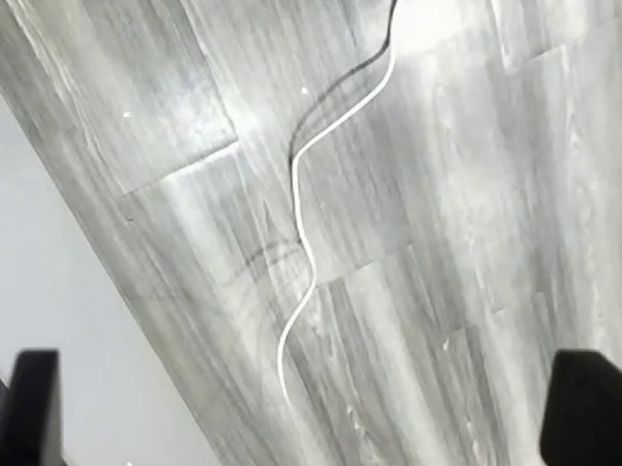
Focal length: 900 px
Q1. how far between the spot at (481, 231) and the spot at (531, 408)
I need it in meters.
A1. 0.58

Q2. Along the camera's depth axis, how much farther is the spot at (531, 408) than the spot at (546, 244)? I need it in meters.
A2. 0.29

Q3. From the camera's viewpoint, is the spot at (450, 412) closer in than the spot at (189, 368)?
A3. No.

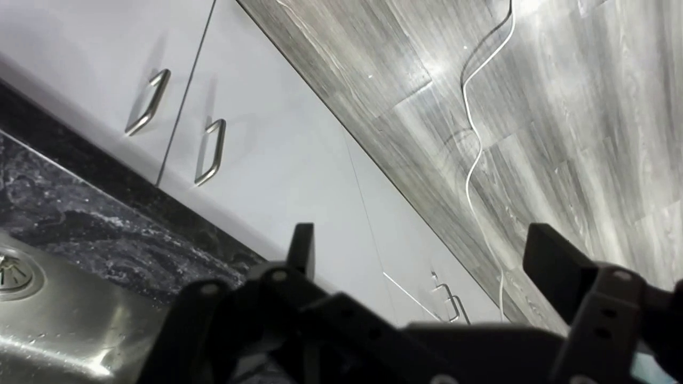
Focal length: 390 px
Q4. how far between the spot at (547, 137) and the spot at (564, 190)
I need it in meters.
A4. 0.34

Q5. From the camera's viewpoint, is the spot at (446, 130) closer in than the spot at (260, 194)?
A5. No.

